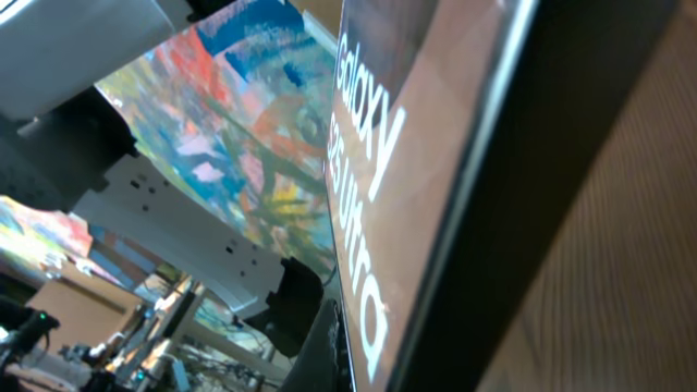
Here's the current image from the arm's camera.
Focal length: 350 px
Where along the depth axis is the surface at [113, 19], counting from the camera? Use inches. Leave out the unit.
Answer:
8.2
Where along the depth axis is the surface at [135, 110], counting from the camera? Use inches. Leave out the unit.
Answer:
46.7
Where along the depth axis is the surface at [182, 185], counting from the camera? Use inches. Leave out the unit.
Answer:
57.1
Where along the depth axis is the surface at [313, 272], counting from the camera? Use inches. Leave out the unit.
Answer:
16.2
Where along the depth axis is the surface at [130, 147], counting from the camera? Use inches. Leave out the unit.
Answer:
12.8
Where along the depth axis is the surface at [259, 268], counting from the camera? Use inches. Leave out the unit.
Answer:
14.5
